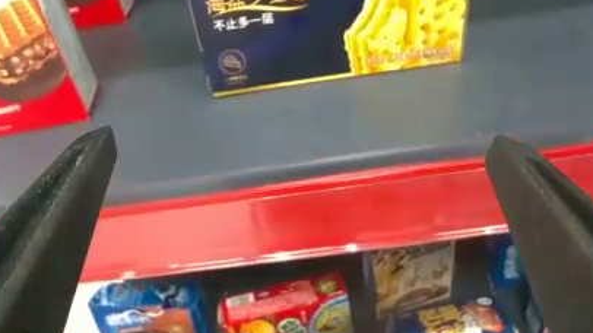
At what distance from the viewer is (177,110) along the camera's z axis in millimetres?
306

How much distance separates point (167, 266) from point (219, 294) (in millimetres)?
361

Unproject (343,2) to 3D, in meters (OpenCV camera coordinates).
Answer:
(0.027, -0.093, 0.279)

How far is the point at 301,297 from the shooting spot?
1.816ft

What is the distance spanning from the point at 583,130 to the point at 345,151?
0.387 ft

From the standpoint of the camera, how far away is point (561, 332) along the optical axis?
0.10 m

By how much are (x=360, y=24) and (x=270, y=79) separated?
63 mm

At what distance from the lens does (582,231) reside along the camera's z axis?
92 mm

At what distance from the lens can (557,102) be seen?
27.1 centimetres

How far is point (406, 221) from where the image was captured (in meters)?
0.25

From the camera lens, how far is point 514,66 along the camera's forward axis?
0.30 meters

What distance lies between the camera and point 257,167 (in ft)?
0.82

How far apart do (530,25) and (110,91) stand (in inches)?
11.55

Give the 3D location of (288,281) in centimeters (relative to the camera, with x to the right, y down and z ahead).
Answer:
(-0.9, 14.0, 59.1)

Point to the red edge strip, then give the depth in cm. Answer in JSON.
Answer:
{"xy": [278, 222], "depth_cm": 24.8}

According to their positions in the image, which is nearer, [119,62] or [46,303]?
[46,303]

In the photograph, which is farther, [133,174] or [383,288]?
[383,288]

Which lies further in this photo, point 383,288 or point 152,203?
point 383,288
